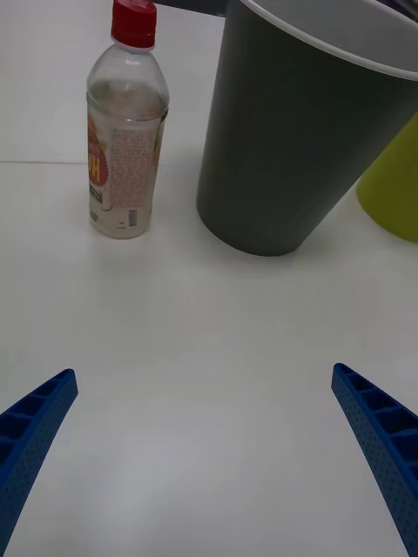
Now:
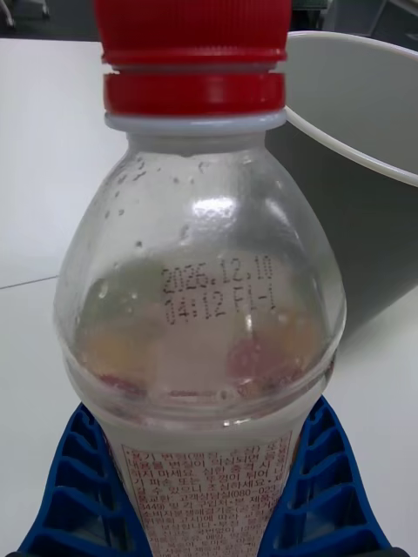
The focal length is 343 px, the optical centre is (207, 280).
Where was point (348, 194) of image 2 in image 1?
[278, 65]
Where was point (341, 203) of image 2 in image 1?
[274, 74]
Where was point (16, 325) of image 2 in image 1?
[21, 187]
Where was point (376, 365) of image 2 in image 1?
[316, 273]
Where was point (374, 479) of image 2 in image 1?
[292, 342]
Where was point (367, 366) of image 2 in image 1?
[307, 272]
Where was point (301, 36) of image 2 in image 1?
out of view
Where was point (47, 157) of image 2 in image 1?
[65, 76]
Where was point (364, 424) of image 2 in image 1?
[294, 308]
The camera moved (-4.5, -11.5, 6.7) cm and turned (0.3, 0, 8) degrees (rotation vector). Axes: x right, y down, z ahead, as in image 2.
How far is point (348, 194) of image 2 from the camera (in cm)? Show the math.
Same point in image 1: (278, 65)
Lens distortion: small
Without the rotation = (278, 65) rotated by (-0.3, 0, -8) degrees = (247, 60)
Shift in y = 60 - 194 = -134 px
Pixels from centre = 60 - 280 = -220 px
Depth = (focal length * move down - pixels from centre * move ahead) / shift = (343 * (-11.5) - (-220) * 6.7) / (-134) = (-3944.5 - (-1474)) / (-134) = -2470.5 / (-134) = 18.4 cm
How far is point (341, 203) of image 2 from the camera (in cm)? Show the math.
Same point in image 1: (274, 74)
Lens distortion: small
Without the rotation = (274, 74) rotated by (-0.3, 0, -8) degrees = (245, 69)
Shift in y = 69 - 203 = -134 px
Pixels from centre = 69 - 280 = -211 px
Depth = (focal length * move down - pixels from centre * move ahead) / shift = (343 * (-11.5) - (-211) * 6.7) / (-134) = (-3944.5 - (-1413.7)) / (-134) = -2530.8 / (-134) = 18.9 cm
